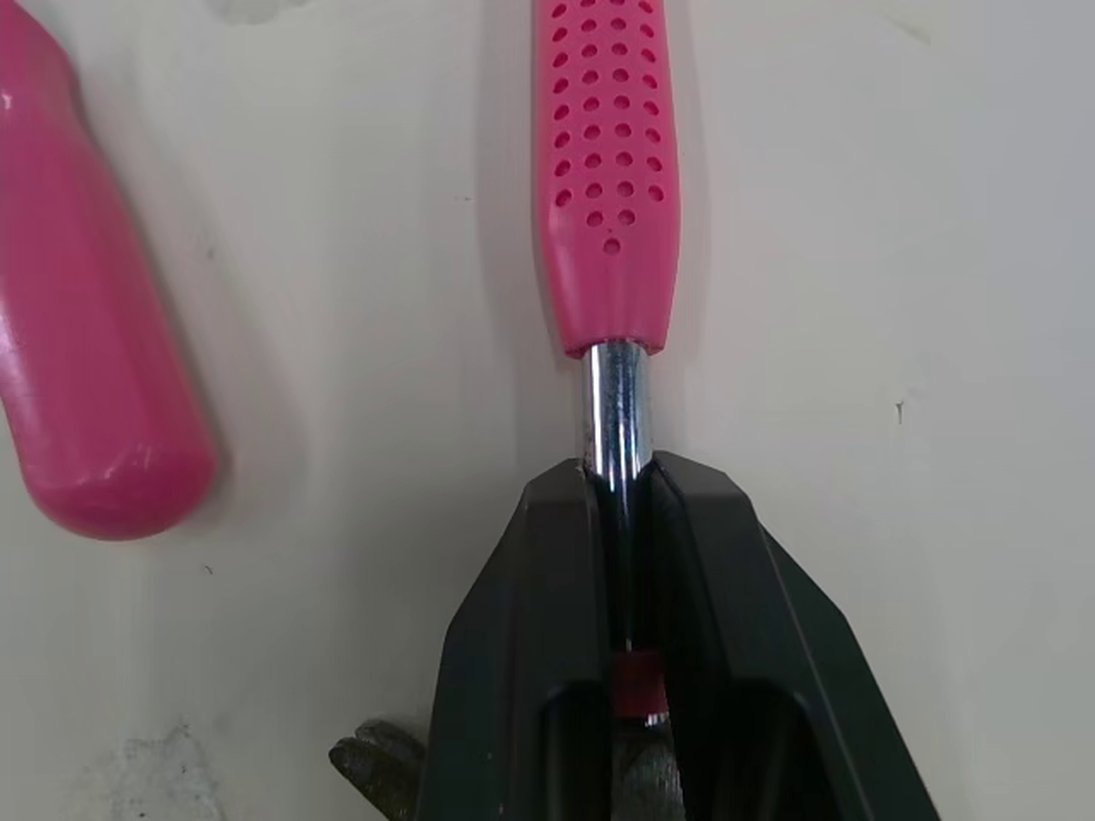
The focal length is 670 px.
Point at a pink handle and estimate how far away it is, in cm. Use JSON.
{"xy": [606, 135], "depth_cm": 9.7}
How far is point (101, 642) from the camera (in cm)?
9.9
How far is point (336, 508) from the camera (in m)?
0.10
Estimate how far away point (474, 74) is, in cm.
11.8
